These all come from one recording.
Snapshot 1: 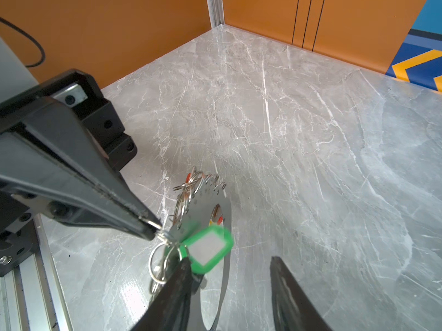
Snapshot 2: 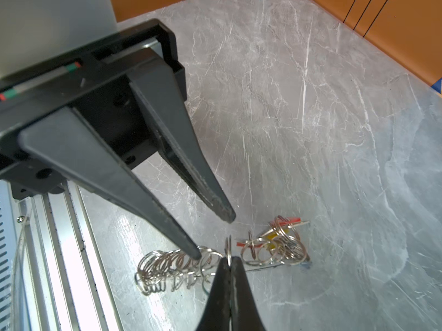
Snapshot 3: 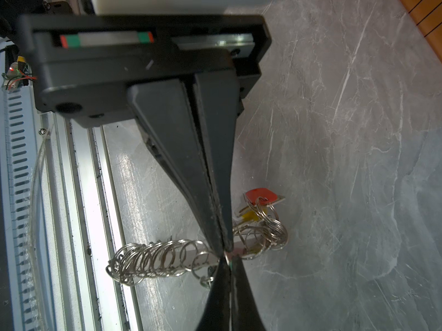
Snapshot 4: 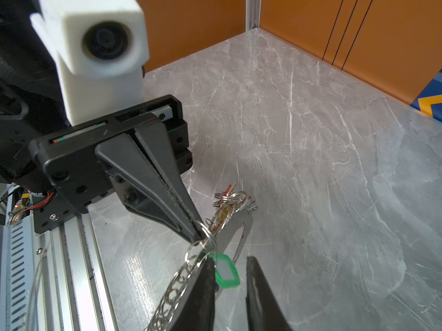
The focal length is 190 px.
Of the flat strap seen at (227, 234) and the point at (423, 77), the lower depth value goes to the flat strap seen at (227, 234).
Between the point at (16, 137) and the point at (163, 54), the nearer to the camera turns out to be the point at (16, 137).
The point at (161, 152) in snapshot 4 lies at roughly 127 millimeters from the camera.
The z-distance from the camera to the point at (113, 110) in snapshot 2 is 94 millimeters.
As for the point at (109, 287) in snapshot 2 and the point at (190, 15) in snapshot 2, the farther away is the point at (190, 15) in snapshot 2.
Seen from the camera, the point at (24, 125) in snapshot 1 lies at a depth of 98 millimeters.
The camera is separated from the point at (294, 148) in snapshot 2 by 335 millimeters.
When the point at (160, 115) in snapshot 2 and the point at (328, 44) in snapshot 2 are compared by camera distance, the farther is the point at (328, 44) in snapshot 2.
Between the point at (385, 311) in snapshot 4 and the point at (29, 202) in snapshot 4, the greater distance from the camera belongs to the point at (29, 202) in snapshot 4.
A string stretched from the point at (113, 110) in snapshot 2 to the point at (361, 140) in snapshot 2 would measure 404 millimeters.
